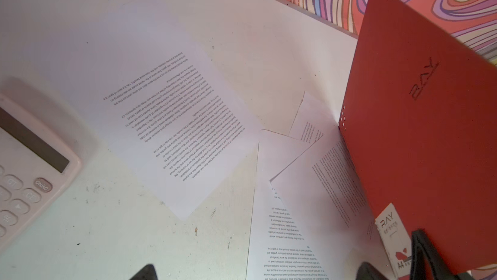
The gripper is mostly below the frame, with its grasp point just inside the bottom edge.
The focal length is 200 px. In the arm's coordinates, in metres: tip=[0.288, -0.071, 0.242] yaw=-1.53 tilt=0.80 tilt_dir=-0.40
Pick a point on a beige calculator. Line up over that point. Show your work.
Beige calculator: at (20, 165)
Where the gripper would land: (188, 235)
Offset right in the picture ≈ -0.184 m
Offset up in the picture ≈ 0.076 m
Picture right, in the arm's axes = (cos(yaw), sin(yaw)) = (cos(-1.53), sin(-1.53)) = (0.041, -0.999)
Picture up, in the arm's axes = (-sin(yaw), cos(yaw)) = (0.999, 0.041)
Move = offset right × picture right + offset up × picture up = -0.184 × (0.041, -0.999) + 0.076 × (0.999, 0.041) = (0.068, 0.187) m
Target = tip + move = (0.288, -0.071) + (0.068, 0.187) = (0.356, 0.116) m
Length of the move = √(0.068² + 0.187²) = 0.199 m
Lined up before moving (within 0.02 m)? 0.199 ≥ 0.02, so no
